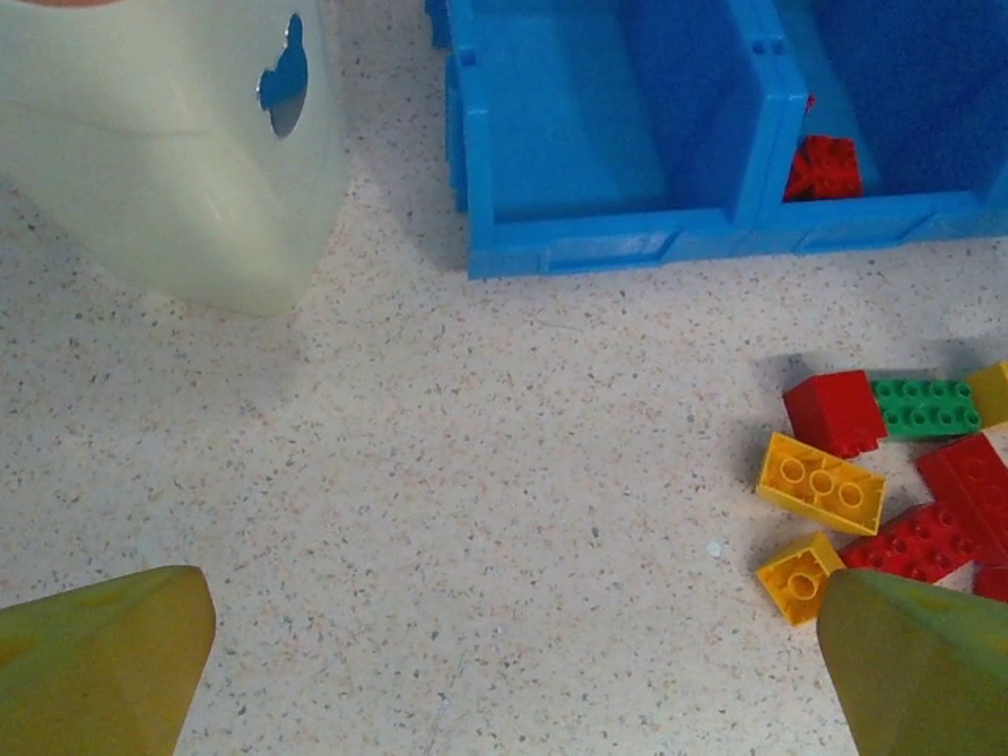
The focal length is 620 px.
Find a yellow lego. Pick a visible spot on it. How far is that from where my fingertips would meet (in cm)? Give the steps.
Where the fingertips would meet: at (512, 602), depth ≈ 9.3 cm
Yellow lego: at (804, 479), depth ≈ 32.0 cm
Forward = object depth − fingertip depth = 32.0 − 9.3 = 22.7 cm
Right of the fingertips ≈ 15.6 cm
Down from the fingertips ≈ 2.0 cm
Straight-line distance = √(forward² + right² + down²) = √(22.7² + 15.6² + 2.0²) = 27.6 cm
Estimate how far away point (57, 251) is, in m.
0.347
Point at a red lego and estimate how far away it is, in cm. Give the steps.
Location: (835, 413)
Edge pixels: (821, 376), (849, 458)
Apparent span = √((849 − 821)² + (458 − 376)²) = 87 px
True span ≈ 4.6 cm
Distance = focal length × true span ÷ apparent span = 620 × 4.6 ÷ 87 = 32.8 cm
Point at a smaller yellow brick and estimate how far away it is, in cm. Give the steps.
Location: (988, 385)
Edge pixels: (986, 369), (1003, 423)
Apparent span = √((1003 − 986)² + (423 − 369)²) = 57 px
True span ≈ 3.1 cm
Distance = focal length × true span ÷ apparent span = 620 × 3.1 ÷ 57 = 33.7 cm
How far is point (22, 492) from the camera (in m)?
0.301
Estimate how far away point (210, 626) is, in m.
0.095
